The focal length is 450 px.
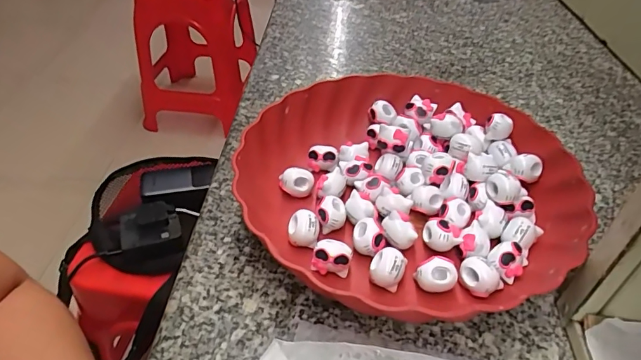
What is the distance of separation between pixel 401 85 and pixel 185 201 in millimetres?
389

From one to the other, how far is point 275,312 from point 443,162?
0.543 feet

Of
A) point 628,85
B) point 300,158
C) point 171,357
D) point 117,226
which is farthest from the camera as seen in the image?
point 117,226

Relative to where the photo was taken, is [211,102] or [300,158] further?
[211,102]

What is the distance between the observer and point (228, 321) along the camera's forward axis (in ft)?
0.90

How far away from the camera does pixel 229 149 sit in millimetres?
409

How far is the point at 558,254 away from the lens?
285 mm

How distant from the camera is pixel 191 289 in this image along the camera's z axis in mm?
292

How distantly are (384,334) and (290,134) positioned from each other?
0.18 meters

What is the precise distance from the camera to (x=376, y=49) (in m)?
0.57

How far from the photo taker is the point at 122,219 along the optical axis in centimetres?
64.1

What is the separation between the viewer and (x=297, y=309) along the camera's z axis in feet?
0.93

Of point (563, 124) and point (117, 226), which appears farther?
point (117, 226)

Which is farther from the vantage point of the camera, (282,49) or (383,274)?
(282,49)

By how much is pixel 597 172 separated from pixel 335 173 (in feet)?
0.77

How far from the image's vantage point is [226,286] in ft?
0.97

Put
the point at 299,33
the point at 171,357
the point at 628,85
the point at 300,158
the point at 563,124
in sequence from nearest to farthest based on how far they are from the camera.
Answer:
the point at 171,357 < the point at 300,158 < the point at 563,124 < the point at 628,85 < the point at 299,33

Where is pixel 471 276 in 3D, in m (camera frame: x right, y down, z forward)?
(0.096, 0.062, 0.285)

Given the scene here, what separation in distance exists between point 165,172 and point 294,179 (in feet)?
1.36

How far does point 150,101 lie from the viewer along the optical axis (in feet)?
5.70

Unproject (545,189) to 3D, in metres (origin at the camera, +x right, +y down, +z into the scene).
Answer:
(0.172, 0.007, 0.340)

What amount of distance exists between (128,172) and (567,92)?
1.929 ft

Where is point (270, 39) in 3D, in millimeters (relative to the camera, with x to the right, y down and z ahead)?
(-66, -184, 582)
